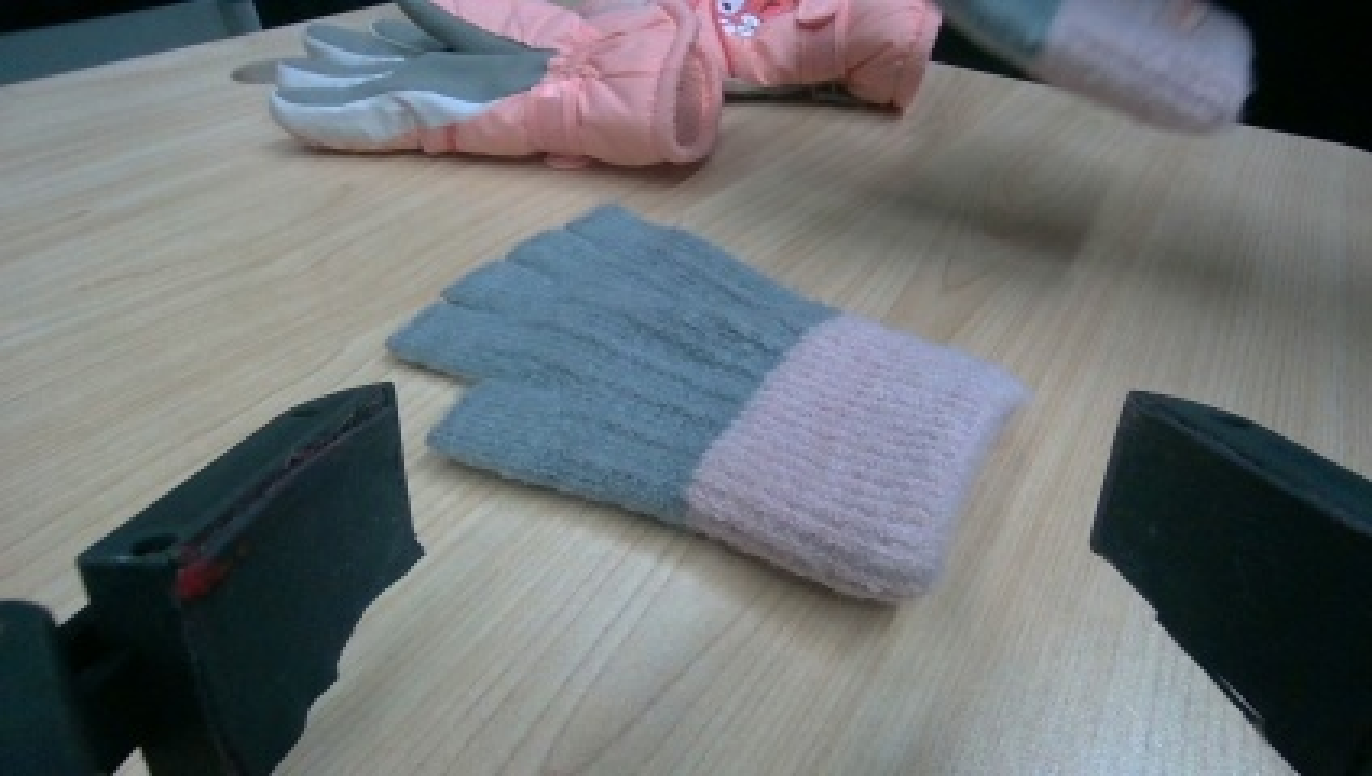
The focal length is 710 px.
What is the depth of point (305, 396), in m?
0.19
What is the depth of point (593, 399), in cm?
17.5
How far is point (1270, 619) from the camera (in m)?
0.07
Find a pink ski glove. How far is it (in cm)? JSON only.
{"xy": [551, 82], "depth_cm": 27.9}
